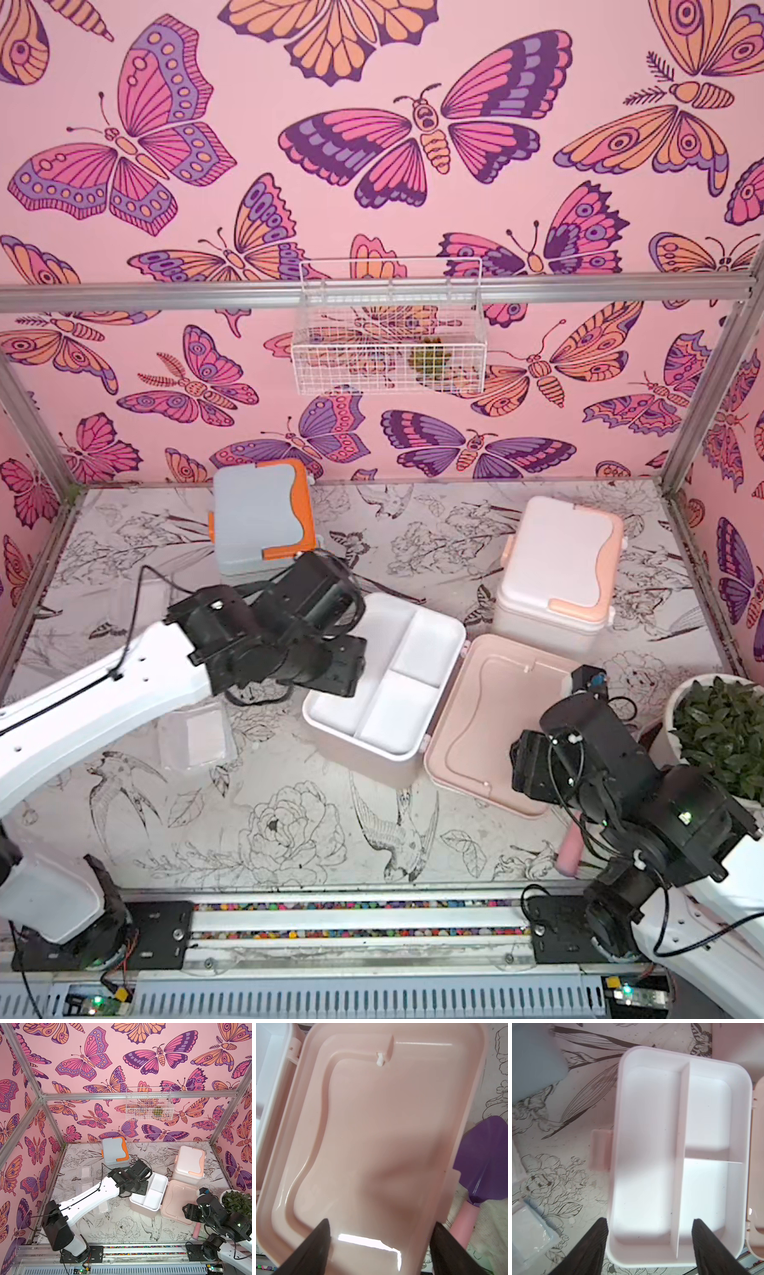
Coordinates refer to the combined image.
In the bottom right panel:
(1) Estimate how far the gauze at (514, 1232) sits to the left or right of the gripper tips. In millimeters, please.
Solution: The sideways correction needed to align the end effector with the gauze at (514, 1232) is 229 mm to the left.
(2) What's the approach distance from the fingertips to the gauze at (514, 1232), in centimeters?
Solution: The along-axis distance from the fingertips to the gauze at (514, 1232) works out to 8.8 cm.
